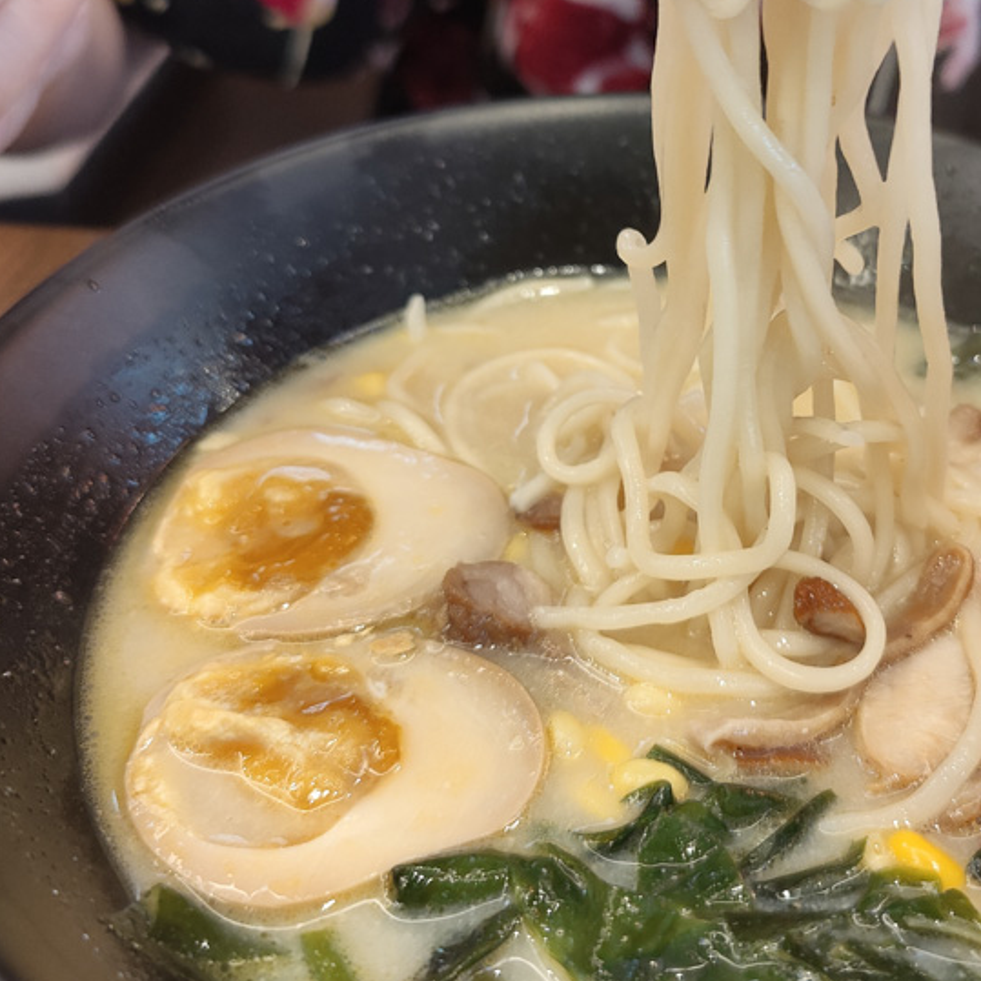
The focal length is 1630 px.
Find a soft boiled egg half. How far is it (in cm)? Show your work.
Position in the image: (328, 767)
Edges: (128, 799), (543, 730)
Size in the image = √((543 − 128)² + (799 − 730)²) = 421 px
Physical size ≈ 5.3 cm
Depth = focal length × physical size ÷ size in the image = 1630 × 5.3 ÷ 421 = 20.5 cm
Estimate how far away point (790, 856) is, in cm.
20.0
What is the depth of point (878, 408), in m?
0.223
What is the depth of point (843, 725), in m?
0.215
